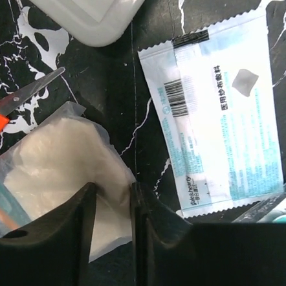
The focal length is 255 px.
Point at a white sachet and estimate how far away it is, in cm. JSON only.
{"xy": [220, 110], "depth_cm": 13.0}
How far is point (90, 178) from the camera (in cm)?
14.1
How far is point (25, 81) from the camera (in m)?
0.137
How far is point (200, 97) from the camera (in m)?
0.129
